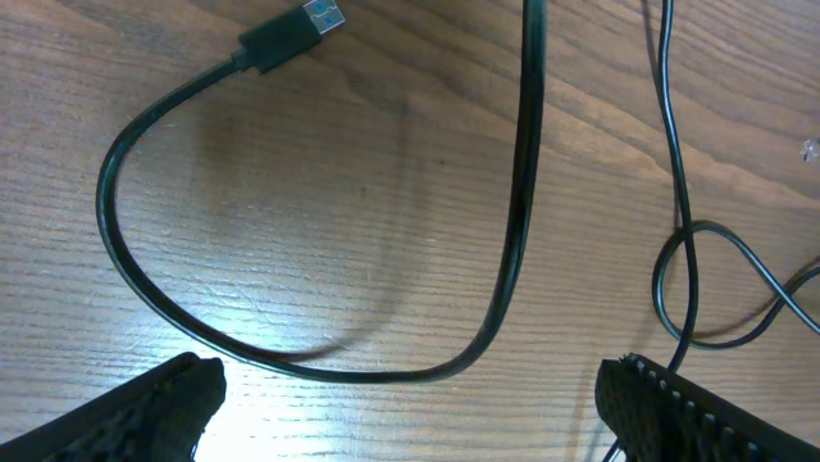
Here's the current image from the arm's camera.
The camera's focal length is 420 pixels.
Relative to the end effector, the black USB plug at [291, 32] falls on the left.
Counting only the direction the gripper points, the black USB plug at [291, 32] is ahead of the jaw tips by 10.5 centimetres.
